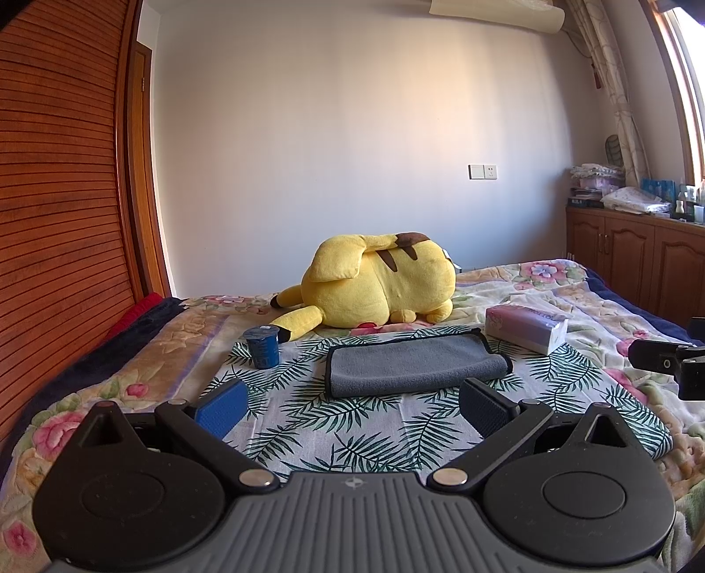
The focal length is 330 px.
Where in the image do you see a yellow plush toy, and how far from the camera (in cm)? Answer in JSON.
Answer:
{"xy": [379, 284], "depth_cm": 75.4}

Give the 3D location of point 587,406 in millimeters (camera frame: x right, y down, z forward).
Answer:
(319, 139, 354)

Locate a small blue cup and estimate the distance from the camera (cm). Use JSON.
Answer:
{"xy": [263, 346], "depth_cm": 54.9}

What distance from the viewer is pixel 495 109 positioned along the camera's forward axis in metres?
1.480

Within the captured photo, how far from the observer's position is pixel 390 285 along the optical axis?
0.758 m

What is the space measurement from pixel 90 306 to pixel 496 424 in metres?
0.841

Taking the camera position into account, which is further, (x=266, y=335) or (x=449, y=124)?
(x=449, y=124)

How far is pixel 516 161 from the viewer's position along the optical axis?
1.569 meters

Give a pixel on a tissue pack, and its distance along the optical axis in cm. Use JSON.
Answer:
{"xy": [527, 328], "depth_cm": 53.2}

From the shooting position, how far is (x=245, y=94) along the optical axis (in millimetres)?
1454

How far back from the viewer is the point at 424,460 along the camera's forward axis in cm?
32.5

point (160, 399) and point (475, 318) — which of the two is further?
point (475, 318)

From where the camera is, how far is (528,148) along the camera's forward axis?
153.9 centimetres

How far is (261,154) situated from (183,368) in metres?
1.371

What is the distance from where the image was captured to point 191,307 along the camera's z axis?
2.918ft

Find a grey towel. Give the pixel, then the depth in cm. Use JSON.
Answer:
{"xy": [414, 364], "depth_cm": 52.3}

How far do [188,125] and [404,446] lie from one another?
193.6 centimetres

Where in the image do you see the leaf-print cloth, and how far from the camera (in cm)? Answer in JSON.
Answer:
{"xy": [353, 432], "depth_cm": 38.6}

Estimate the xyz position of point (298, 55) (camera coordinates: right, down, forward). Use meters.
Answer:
(-0.312, -1.370, 1.390)

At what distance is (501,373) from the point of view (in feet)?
1.483

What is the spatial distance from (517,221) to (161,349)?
180.9cm

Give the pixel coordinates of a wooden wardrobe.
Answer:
[57,185]

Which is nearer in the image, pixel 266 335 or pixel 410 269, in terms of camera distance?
pixel 266 335
